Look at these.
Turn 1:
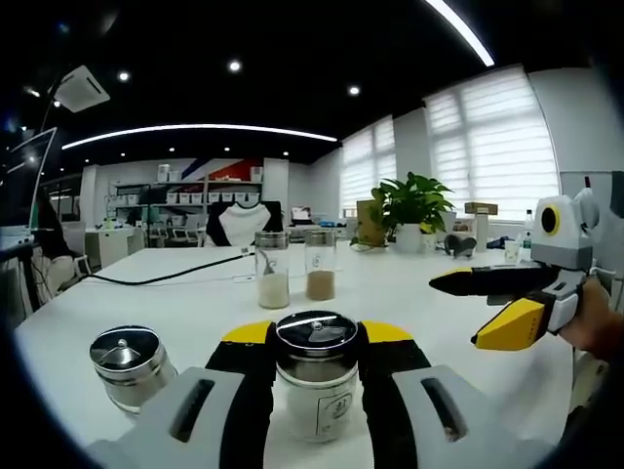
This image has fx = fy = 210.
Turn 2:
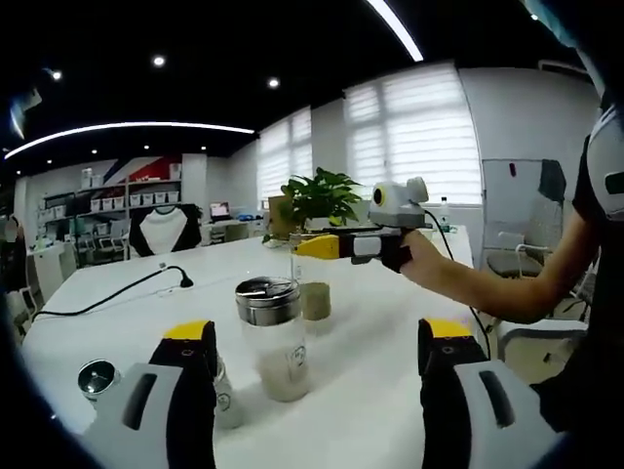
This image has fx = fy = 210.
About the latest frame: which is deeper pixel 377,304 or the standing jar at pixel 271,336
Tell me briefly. The farther one is pixel 377,304.
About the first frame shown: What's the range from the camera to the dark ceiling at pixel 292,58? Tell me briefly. Roughly 1.94 m from the viewpoint.
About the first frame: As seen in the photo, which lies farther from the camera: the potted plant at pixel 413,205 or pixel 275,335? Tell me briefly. The potted plant at pixel 413,205, by depth.
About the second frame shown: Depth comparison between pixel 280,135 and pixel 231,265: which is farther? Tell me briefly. Pixel 280,135 is further.
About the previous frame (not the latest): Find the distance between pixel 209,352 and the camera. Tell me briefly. Looks like 0.18 m.
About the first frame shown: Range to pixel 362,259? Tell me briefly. I'd estimate 0.73 m.
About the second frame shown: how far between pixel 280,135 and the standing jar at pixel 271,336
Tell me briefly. About 4.00 m.
